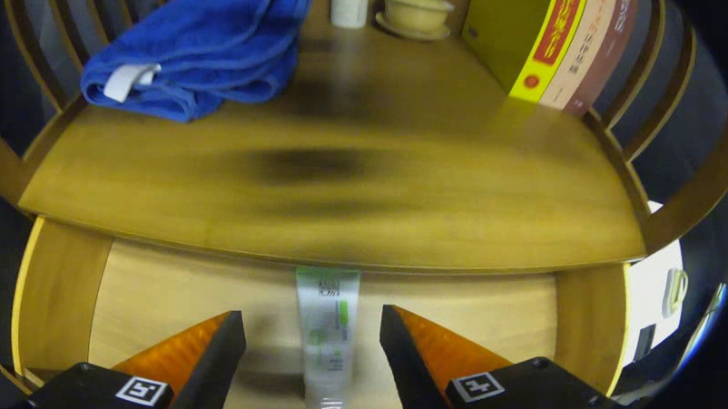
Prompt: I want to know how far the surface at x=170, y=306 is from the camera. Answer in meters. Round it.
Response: 0.19 m or so.

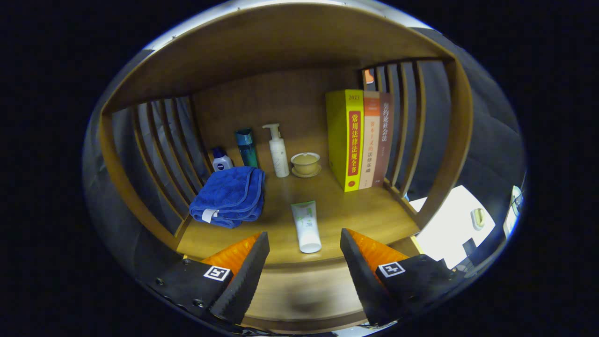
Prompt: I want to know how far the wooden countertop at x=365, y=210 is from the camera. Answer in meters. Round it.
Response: 0.30 m or so.

